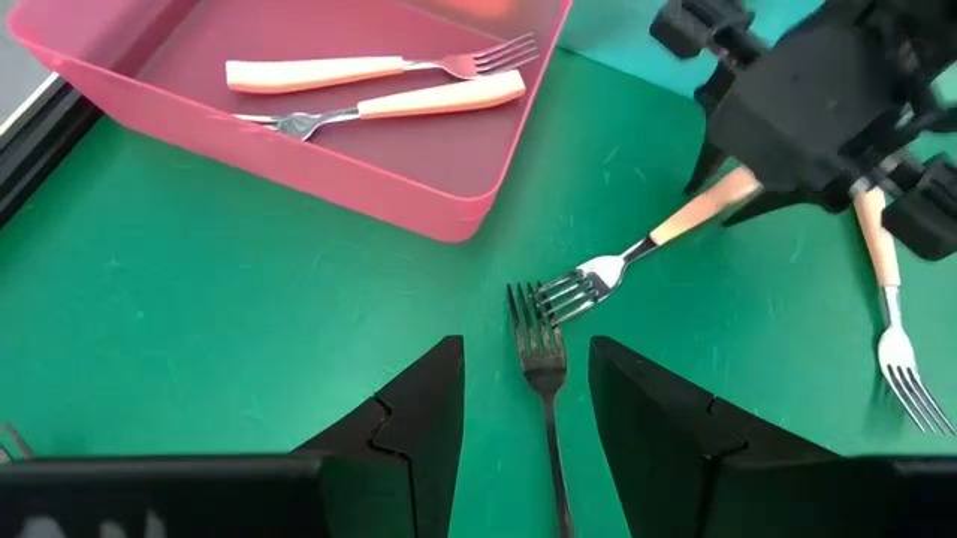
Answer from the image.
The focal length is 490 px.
Prompt: Numbering the items starting from the image's right edge, which gets number 1, the tan-handled fork at (254,76) or the dark black metal fork at (540,341)?
Response: the dark black metal fork

Prompt: Zoomed in at the top of this image and scrolling down, which of the tan-handled fork at (254,76) or the dark black metal fork at (540,341) comes into view first?
Response: the tan-handled fork

Prompt: Nudging the tan-handled fork at (254,76) sideways with fingers on its left side in the camera's view: toward the gripper or away from the gripper?
Response: toward the gripper

Prompt: If the robot collected items in top-down order as shown in the photo, which of the dark black metal fork at (540,341) or the tan-handled fork at (254,76) would be collected earlier?
Response: the tan-handled fork

